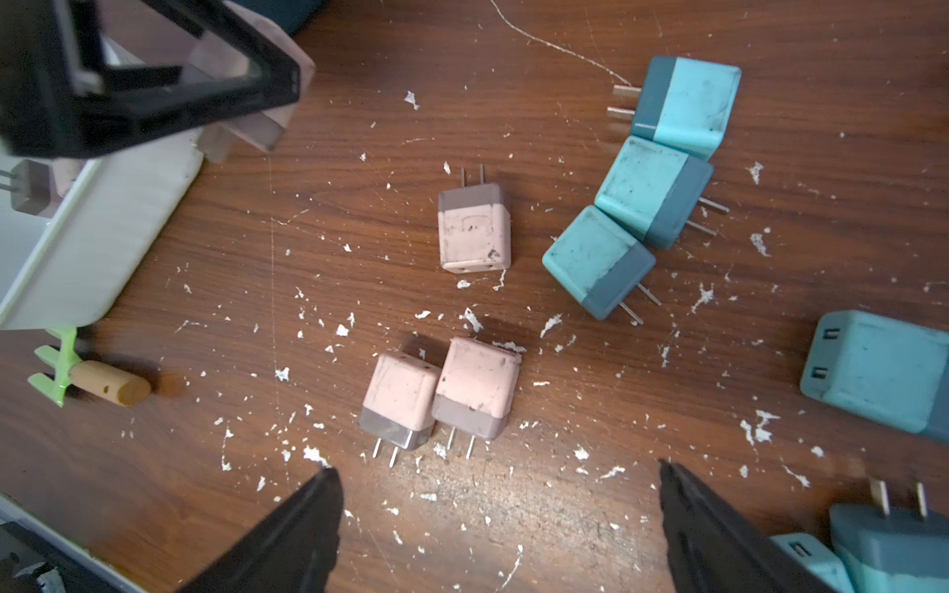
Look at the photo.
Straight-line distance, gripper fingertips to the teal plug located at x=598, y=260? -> 0.120 m.
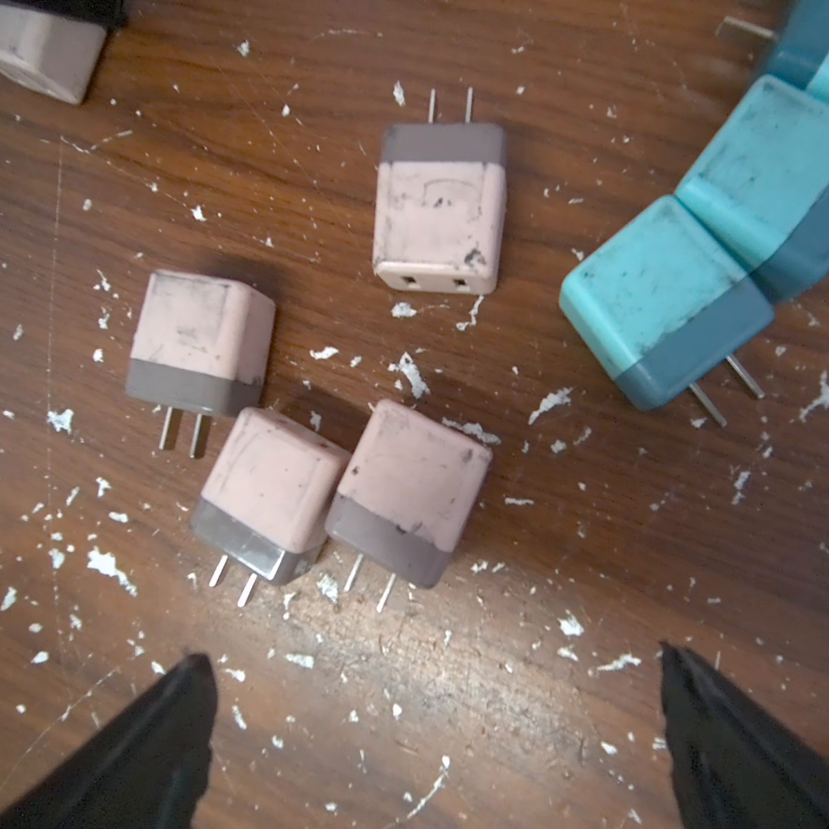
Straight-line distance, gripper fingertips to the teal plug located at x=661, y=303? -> 0.113 m.
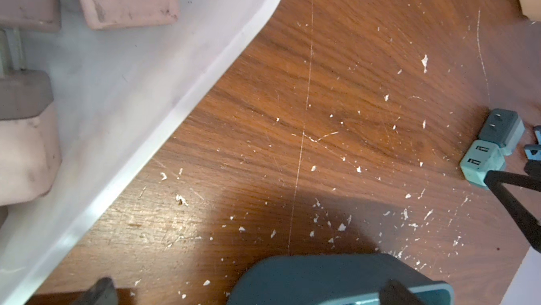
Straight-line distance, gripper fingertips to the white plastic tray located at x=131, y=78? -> 0.106 m.
